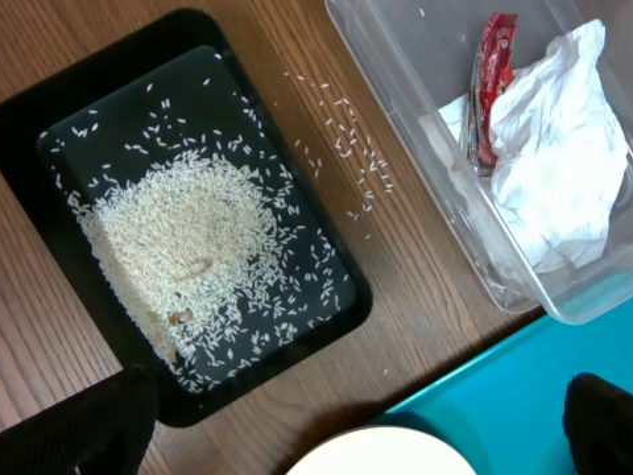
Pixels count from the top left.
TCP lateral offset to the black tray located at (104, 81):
Left: 19.9cm
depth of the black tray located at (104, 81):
32.8cm
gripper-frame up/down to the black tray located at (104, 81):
Up: 3.7cm
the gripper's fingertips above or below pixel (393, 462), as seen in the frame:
Above
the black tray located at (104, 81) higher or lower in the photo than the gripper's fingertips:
Higher
